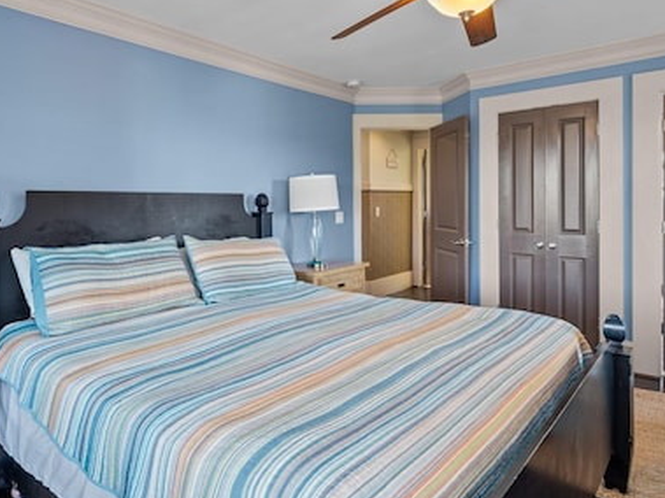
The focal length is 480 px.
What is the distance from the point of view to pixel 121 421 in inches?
51.5

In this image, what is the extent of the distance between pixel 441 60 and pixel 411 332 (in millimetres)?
2734

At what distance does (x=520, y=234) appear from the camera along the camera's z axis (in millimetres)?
4506

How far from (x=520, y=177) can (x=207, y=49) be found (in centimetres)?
285

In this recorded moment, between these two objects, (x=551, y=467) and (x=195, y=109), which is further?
(x=195, y=109)

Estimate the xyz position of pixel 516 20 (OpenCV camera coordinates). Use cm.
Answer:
(117, -151, 328)

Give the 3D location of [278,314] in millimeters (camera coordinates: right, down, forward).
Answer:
(-281, 313, 2362)

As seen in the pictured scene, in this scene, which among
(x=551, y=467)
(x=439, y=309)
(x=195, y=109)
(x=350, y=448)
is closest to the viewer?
(x=350, y=448)

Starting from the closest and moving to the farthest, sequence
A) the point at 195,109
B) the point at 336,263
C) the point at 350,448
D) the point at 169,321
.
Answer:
the point at 350,448 < the point at 169,321 < the point at 195,109 < the point at 336,263

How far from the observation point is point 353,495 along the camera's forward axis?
96cm

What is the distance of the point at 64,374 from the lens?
1.57 m

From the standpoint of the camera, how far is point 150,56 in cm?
291

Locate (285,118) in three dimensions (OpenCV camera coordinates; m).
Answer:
(-0.43, -1.13, 4.06)

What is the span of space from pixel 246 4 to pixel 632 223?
130 inches

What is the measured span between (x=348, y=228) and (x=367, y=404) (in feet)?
11.7

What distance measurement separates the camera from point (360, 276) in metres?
4.21

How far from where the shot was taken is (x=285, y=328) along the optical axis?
212 cm

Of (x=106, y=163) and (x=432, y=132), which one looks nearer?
(x=106, y=163)

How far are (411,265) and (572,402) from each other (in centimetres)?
597

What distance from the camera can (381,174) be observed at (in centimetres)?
689

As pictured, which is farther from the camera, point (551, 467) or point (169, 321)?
point (169, 321)

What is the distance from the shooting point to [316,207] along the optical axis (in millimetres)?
3894

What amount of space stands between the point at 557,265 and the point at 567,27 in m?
1.88
